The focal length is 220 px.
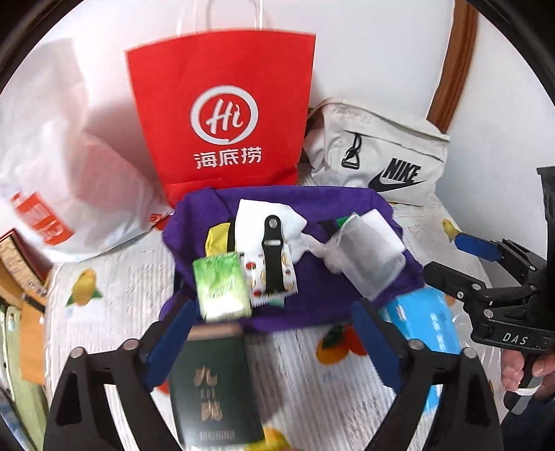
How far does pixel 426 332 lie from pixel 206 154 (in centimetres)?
36.8

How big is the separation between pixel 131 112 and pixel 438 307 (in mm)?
555

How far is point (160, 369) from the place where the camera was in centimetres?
5.7

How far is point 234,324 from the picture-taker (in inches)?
7.17

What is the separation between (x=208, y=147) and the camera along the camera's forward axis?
0.893ft

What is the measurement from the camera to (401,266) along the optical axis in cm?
26.8

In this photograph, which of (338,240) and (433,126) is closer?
(338,240)

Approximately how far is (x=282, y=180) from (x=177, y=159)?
0.554 feet

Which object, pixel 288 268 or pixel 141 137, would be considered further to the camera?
pixel 141 137

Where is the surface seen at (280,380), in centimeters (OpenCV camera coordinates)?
(0.4, 17.4, 19.6)

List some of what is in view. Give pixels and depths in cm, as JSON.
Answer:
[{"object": "black strap", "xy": [272, 254], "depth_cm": 25.3}, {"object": "purple towel", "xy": [312, 205], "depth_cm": 35.6}, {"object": "white sponge", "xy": [377, 217], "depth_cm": 30.7}, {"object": "worktop", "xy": [113, 296], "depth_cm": 22.9}, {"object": "dark green box", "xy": [216, 386], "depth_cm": 13.9}, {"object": "white cloth", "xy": [253, 215], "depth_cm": 25.3}]

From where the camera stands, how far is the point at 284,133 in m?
0.28

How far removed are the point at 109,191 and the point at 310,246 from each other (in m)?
0.28

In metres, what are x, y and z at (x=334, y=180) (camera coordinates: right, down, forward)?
(0.102, -0.082, 0.373)

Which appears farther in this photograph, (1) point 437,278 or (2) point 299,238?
(2) point 299,238

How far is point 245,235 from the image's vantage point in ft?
0.81

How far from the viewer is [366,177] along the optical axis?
0.36 metres

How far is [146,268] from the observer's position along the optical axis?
0.27 m
